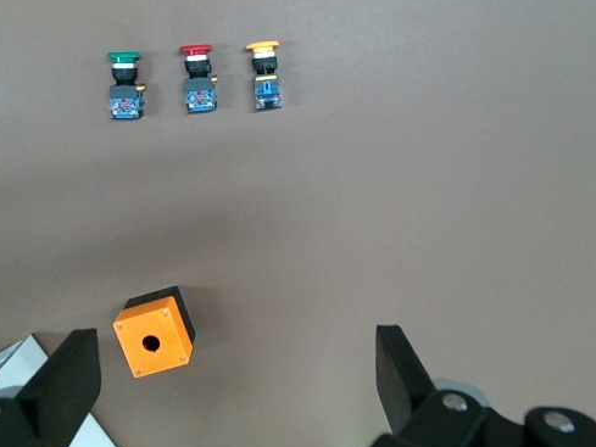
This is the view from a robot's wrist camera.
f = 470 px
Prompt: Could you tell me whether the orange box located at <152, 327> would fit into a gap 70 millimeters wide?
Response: no

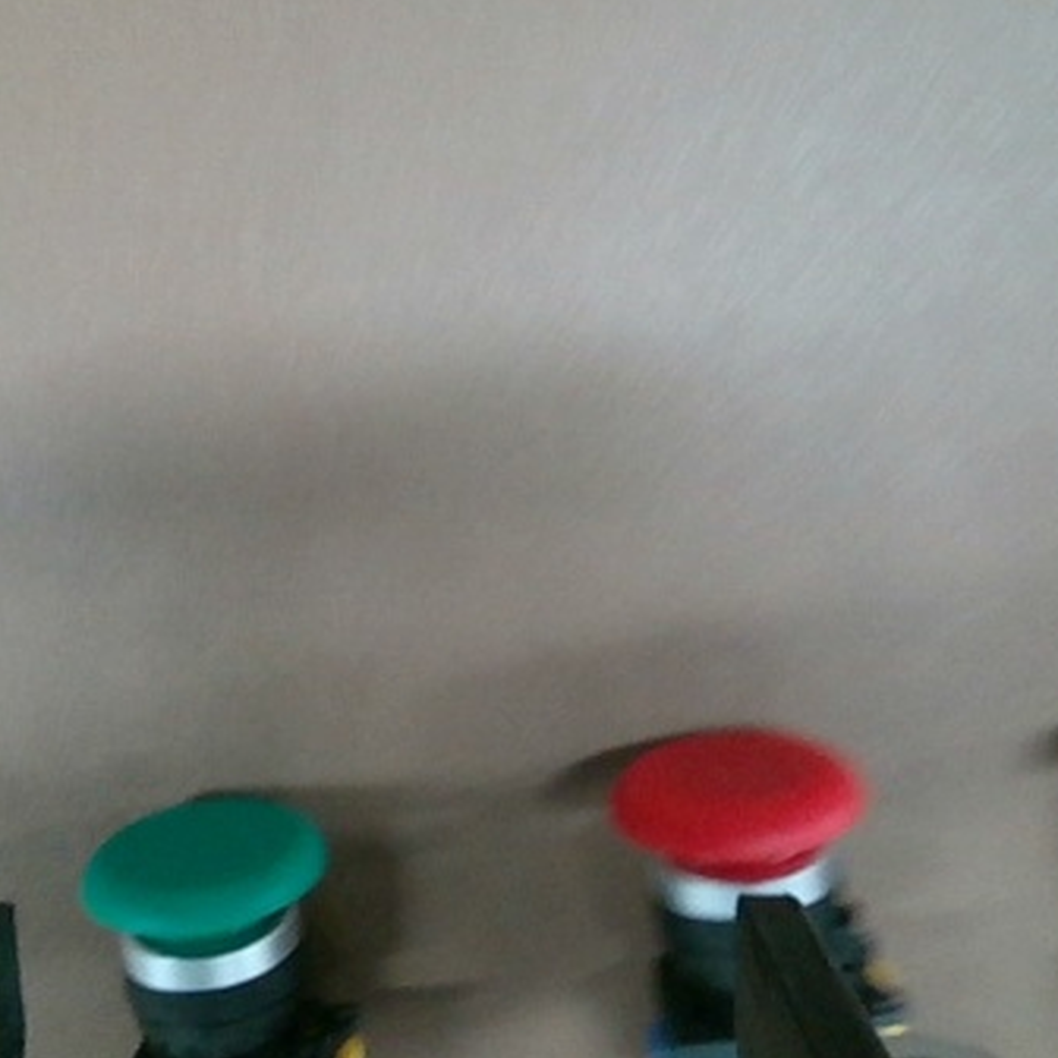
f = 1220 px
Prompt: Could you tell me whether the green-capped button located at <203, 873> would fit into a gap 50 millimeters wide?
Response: yes

